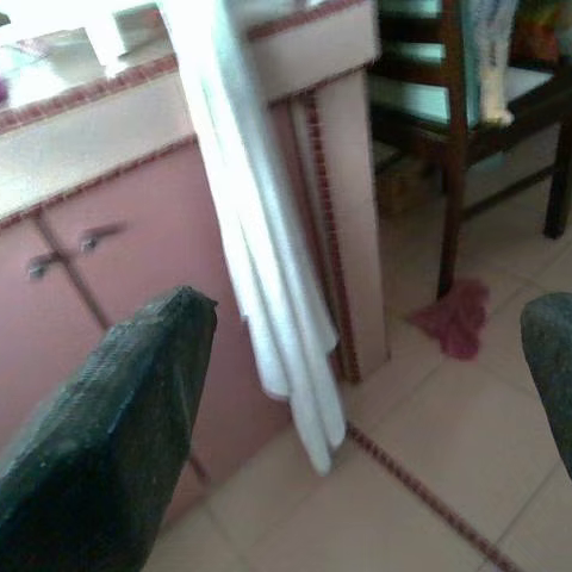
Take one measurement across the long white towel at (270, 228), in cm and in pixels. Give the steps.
Actual span ≈ 9.9 cm
Opposite edges: (223, 242), (298, 220)
Apparent span = √((298 − 223)² + (242 − 220)²) = 78 px
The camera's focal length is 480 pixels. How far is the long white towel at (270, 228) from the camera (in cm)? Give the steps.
Distance from the camera = focal length × actual span ÷ apparent span = 480 × 9.9 ÷ 78 = 60.9 cm
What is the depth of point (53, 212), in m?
0.504
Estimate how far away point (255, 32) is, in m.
0.510
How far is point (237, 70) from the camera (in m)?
0.465
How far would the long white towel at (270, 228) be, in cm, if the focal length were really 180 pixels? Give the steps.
Distance from the camera = focal length × actual span ÷ apparent span = 180 × 9.9 ÷ 78 = 22.8 cm
